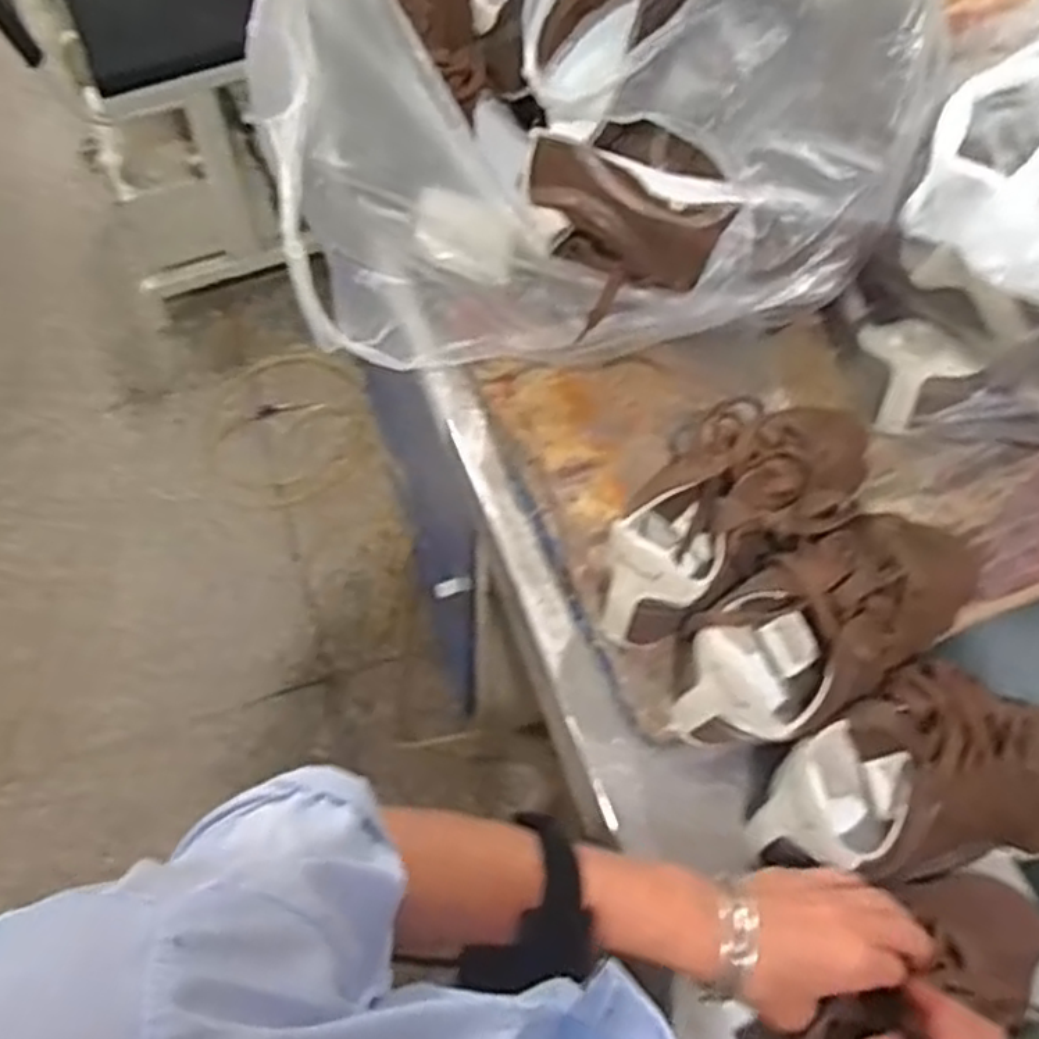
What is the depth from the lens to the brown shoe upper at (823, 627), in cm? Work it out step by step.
Opposite edges: (674, 737), (955, 533)
True span across the line of sight ≈ 23.4 cm
Apparent span = √((955 - 674)² + (737 - 533)²) = 347 px
Focal length ≈ 940 px
Depth = focal length · true span / apparent span = 940 · 23.4 / 347 = 63.4 cm
